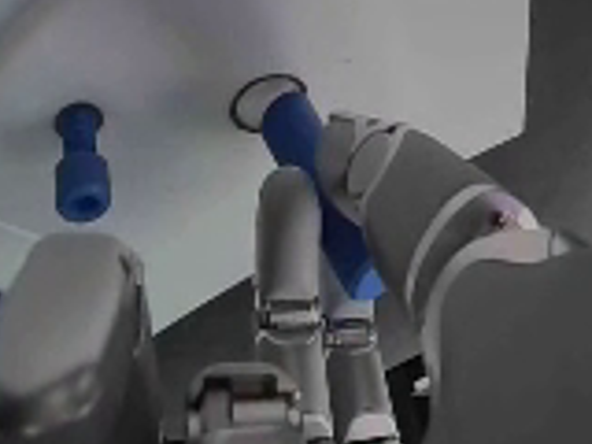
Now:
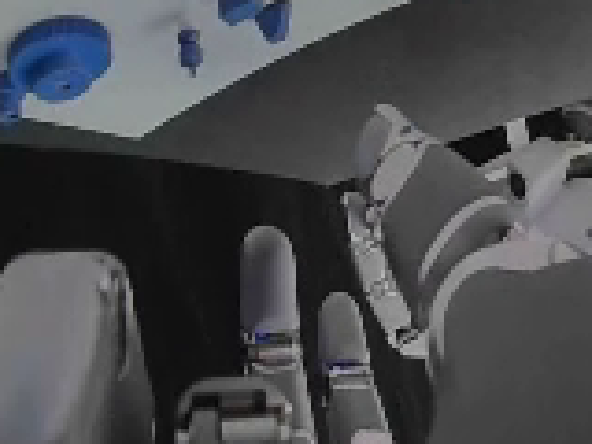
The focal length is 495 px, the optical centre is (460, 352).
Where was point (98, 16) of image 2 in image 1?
out of view
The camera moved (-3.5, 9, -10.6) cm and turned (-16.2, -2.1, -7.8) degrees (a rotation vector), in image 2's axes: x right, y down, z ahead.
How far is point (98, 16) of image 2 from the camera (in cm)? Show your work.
Same point in image 1: out of view, so can't triangulate
Estimated depth ~ 20.0 cm
